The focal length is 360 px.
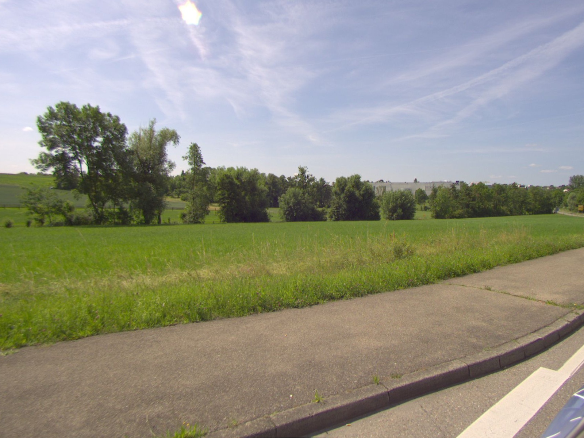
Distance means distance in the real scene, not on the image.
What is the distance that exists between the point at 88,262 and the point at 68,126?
52684 millimetres

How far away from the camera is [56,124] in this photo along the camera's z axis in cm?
5748

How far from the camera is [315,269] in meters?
7.82

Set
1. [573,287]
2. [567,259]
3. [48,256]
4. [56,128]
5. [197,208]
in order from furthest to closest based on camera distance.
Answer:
[197,208], [56,128], [48,256], [567,259], [573,287]

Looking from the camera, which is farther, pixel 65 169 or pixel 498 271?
pixel 65 169

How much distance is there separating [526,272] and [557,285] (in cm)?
150

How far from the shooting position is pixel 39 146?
55119 millimetres

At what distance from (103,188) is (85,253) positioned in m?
48.8

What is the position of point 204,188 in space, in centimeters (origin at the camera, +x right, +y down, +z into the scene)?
(-1863, -623, 7715)

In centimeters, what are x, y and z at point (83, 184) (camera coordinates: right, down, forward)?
(-3189, -502, 5559)

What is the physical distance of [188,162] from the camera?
236ft

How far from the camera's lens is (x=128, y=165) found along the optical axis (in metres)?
62.4

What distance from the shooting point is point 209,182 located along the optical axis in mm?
72214

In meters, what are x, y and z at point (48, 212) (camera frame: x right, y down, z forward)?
(-38.76, -0.99, 57.87)

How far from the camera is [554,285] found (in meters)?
6.80

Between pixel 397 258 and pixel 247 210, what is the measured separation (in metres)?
70.6

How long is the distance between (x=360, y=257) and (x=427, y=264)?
5.22ft

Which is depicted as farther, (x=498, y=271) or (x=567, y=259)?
(x=567, y=259)

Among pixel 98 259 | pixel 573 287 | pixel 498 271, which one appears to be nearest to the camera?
pixel 573 287

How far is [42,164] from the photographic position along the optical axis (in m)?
56.3

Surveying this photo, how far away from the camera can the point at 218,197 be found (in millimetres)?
78788

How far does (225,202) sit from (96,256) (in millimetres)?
59507

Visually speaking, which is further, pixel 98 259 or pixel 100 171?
pixel 100 171
